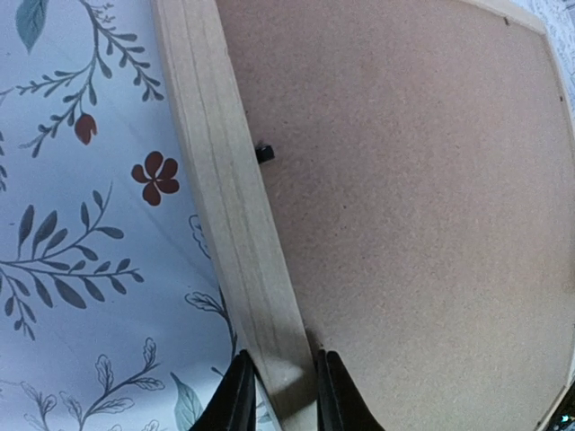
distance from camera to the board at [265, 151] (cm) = 10.0
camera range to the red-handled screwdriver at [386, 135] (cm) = No red-handled screwdriver in view.
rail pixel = [229, 198]
